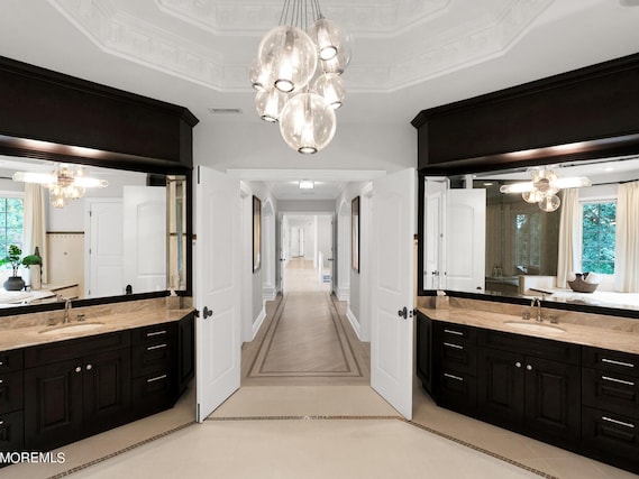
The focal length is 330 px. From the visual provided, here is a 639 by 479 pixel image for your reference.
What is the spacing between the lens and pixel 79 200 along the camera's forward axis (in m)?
3.02

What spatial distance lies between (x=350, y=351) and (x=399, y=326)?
5.95ft

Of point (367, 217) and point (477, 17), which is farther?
point (367, 217)

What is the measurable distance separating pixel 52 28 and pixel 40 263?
1.92 m

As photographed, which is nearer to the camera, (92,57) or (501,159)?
(92,57)

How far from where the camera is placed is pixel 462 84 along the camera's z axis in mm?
2752

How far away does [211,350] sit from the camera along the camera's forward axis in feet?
9.74

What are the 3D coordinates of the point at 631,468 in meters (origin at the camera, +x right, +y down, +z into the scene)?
(2.08, 1.53, 2.22)

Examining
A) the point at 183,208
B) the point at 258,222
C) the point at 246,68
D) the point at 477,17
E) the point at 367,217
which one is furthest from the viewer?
the point at 258,222

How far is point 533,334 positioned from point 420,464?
130 cm

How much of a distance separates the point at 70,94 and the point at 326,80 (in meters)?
2.28

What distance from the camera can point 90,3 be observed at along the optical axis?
6.73 feet

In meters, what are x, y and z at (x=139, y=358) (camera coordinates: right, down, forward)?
(-1.54, 1.02, 2.80)

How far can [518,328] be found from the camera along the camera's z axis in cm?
279

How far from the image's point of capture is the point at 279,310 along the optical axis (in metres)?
7.20

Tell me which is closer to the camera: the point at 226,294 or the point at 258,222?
the point at 226,294

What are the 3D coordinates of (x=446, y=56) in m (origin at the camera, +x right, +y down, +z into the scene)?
(0.97, -1.41, 2.55)

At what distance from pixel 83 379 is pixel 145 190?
178 centimetres

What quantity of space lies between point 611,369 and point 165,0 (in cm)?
393

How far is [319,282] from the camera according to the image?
11.5 metres

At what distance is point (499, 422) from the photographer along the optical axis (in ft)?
9.00

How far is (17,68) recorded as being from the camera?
92.2 inches

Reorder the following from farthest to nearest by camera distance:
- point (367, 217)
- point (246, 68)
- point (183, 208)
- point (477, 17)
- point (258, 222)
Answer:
point (258, 222) > point (367, 217) > point (183, 208) > point (246, 68) > point (477, 17)
